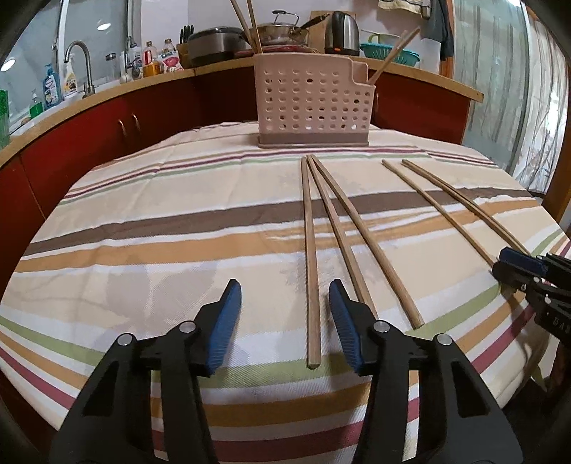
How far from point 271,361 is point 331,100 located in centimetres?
32.2

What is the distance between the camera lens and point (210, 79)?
738 millimetres

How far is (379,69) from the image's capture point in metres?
0.246

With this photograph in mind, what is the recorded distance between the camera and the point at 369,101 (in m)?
0.285

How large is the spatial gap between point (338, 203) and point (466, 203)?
6.94 inches

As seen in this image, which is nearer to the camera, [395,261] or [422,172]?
[395,261]

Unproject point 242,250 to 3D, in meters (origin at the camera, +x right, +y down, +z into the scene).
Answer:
(-0.032, 0.015, 0.161)

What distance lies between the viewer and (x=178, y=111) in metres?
0.744

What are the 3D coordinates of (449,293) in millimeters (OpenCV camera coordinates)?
(119, 46, 124)

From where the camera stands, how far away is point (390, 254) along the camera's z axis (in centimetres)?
15.6

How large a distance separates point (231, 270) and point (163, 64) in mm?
1256

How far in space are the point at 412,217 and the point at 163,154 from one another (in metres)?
0.389

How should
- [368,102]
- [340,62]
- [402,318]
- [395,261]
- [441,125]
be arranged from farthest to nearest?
1. [441,125]
2. [368,102]
3. [340,62]
4. [395,261]
5. [402,318]

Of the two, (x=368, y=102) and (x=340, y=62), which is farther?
(x=368, y=102)

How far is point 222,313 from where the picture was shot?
8.9 centimetres

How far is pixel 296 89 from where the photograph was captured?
0.862 feet

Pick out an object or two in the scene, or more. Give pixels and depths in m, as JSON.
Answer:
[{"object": "striped table", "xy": [142, 221], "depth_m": 0.190}]

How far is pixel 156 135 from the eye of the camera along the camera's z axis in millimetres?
679
